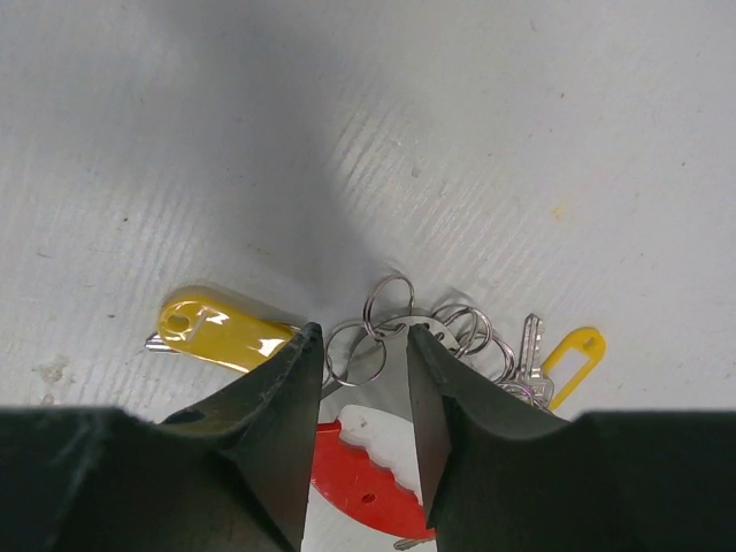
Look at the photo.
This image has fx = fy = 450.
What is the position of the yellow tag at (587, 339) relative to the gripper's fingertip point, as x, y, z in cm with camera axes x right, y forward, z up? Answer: 10.1, 5.4, -1.0
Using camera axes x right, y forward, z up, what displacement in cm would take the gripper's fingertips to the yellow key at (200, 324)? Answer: -5.4, -0.4, 0.3
